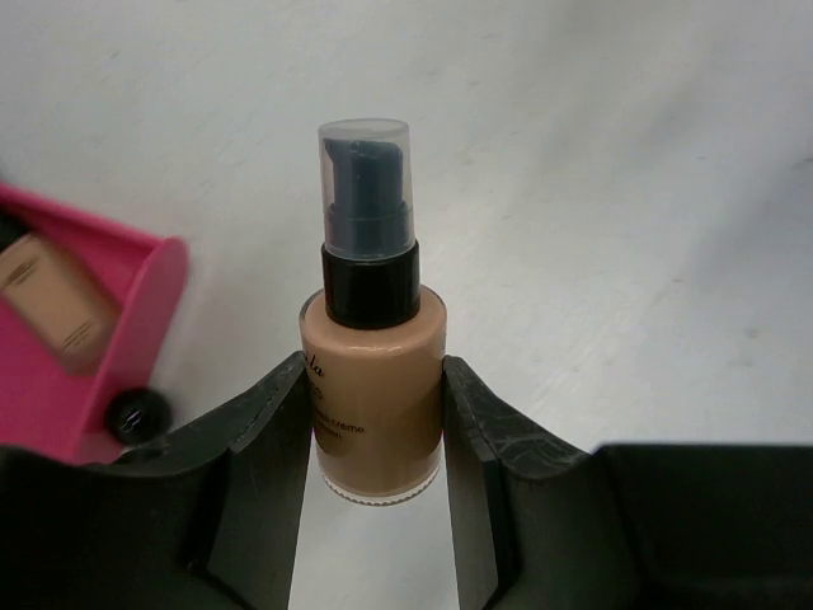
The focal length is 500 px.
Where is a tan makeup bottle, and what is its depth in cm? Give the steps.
Pixel: (374, 329)
Endpoints: (301, 311), (445, 311)
Span in pixels = 445 − 301 = 144 px
Actual span ≈ 3.5 cm
Depth = focal length × actual span / span in pixels = 500 × 3.5 / 144 = 12.2 cm
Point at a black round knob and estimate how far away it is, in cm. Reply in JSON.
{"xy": [140, 413], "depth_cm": 23.2}
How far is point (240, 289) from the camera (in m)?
0.273
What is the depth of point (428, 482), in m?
0.139
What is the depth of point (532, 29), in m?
0.289
